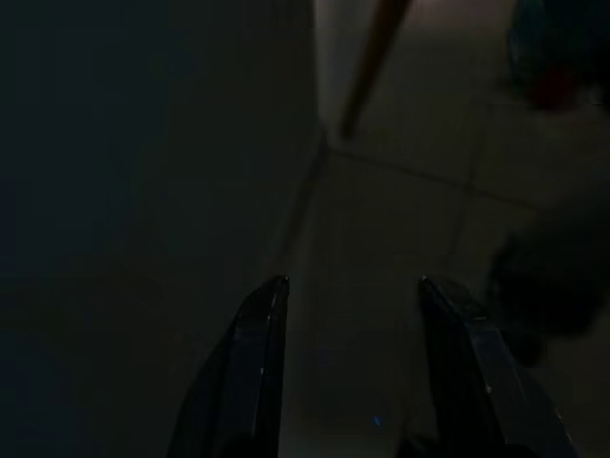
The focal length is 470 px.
**Compute the depth of the spot at pixel (x=235, y=328) in camera coordinates. Use a full sentence.**
In this image, the depth of the spot at pixel (x=235, y=328) is roughly 8.5 cm.

**which is nearer, the spot at pixel (x=544, y=151) or the spot at pixel (x=486, y=407)
Use a full sentence.**
Of the spot at pixel (x=544, y=151) and the spot at pixel (x=486, y=407), nearest the camera position is the spot at pixel (x=486, y=407).

**Is the spot at pixel (x=281, y=313) or is the spot at pixel (x=483, y=205) the farther one from the camera? Use a full sentence.**
Given the spot at pixel (x=281, y=313) and the spot at pixel (x=483, y=205), the farther one from the lens is the spot at pixel (x=483, y=205).

**How far is the spot at pixel (x=452, y=303) from where the picture was taken? Use a full sentence.**
The picture puts the spot at pixel (x=452, y=303) at a depth of 9.1 cm.

**How far from the spot at pixel (x=483, y=205) is the spot at pixel (x=544, y=151)? Use a full sentence.**
The segment joining the spot at pixel (x=544, y=151) and the spot at pixel (x=483, y=205) has a length of 15.4 cm.

**How far back from the lens is the spot at pixel (x=509, y=182)? Use a full sentence.**
Seen from the camera, the spot at pixel (x=509, y=182) lies at a depth of 82.2 cm.

**The spot at pixel (x=509, y=182) and the spot at pixel (x=486, y=407): distance? Reply in plain English.**
Straight-line distance, the spot at pixel (x=509, y=182) to the spot at pixel (x=486, y=407): 83.2 cm.

